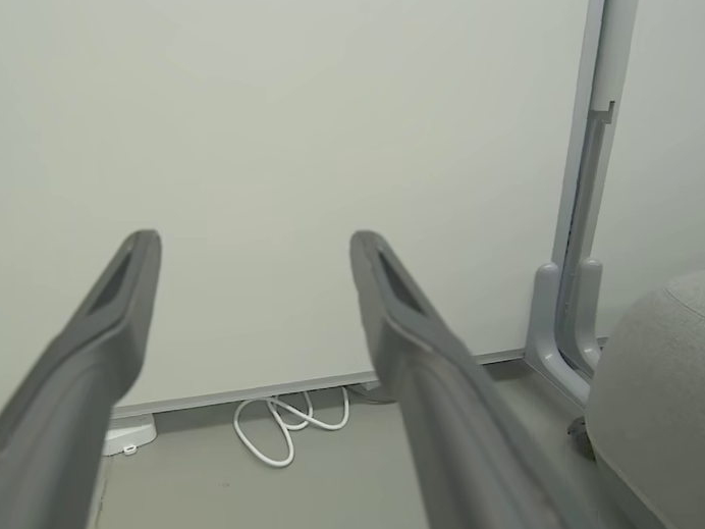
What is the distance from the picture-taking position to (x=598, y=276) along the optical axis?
0.918 m

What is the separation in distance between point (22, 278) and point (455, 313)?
0.667 meters

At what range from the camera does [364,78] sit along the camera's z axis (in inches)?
26.00

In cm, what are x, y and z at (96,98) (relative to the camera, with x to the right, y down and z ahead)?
(-31.9, -20.7, 56.6)

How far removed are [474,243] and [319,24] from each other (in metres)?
0.413

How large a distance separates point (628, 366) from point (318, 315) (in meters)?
0.401

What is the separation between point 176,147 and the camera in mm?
622

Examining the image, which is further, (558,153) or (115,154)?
(558,153)

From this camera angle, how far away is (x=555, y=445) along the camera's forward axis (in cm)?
84.4

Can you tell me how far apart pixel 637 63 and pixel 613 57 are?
0.133 feet

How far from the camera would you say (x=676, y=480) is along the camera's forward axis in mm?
566

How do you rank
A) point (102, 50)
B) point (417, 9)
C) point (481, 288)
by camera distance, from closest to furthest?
point (102, 50)
point (417, 9)
point (481, 288)

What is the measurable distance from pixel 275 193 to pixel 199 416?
1.427 feet

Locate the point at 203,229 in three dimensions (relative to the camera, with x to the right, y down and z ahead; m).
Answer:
(-0.209, -0.048, 0.680)

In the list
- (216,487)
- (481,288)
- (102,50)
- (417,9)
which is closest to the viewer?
(102,50)

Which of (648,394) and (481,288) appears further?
(481,288)

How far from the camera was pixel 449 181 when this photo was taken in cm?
76.4

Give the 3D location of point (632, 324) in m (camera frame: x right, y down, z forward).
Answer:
(0.319, 0.067, 0.634)

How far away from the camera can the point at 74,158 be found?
1.926 ft

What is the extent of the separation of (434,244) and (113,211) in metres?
0.480

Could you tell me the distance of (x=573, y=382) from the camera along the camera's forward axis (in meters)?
0.891

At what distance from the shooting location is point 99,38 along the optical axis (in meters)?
0.539

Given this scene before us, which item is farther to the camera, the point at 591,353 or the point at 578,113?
the point at 591,353
